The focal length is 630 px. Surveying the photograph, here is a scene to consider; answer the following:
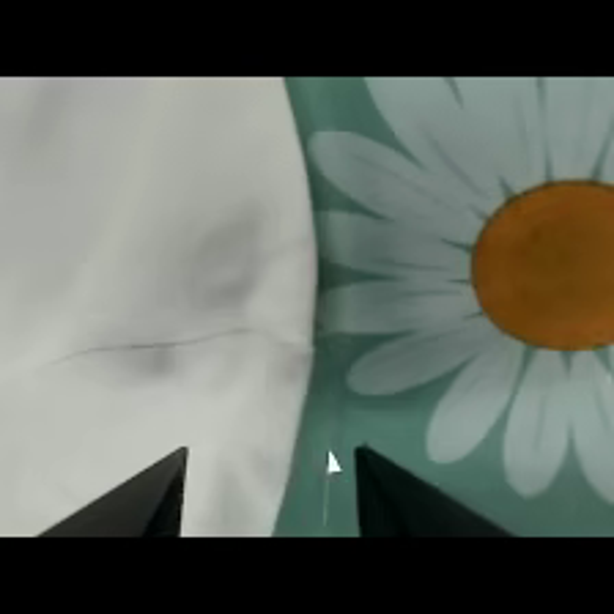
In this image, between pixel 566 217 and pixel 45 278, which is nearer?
pixel 566 217

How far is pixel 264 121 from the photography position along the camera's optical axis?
0.502 ft

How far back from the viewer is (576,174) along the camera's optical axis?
0.13 meters

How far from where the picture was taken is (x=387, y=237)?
6.25 inches

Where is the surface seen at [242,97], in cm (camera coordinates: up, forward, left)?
(5.9, 15.2, 0.6)

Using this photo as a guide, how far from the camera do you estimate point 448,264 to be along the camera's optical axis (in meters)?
0.16

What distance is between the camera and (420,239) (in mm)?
156

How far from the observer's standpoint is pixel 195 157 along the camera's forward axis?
0.543 feet

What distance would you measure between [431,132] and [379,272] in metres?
0.04

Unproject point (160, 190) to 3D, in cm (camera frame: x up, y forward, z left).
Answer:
(4.2, 17.6, 3.0)

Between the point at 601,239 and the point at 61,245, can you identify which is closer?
the point at 601,239

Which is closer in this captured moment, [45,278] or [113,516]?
[113,516]

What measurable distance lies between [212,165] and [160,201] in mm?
21

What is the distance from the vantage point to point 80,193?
0.19 m

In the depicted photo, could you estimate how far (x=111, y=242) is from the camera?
0.19m

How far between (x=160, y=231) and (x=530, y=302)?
0.10 metres

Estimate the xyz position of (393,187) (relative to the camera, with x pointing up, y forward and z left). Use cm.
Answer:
(3.7, 15.2, -3.1)

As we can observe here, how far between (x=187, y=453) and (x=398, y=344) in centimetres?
7.2

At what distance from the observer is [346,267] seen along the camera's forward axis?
6.59 inches

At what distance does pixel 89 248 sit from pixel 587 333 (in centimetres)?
14.4
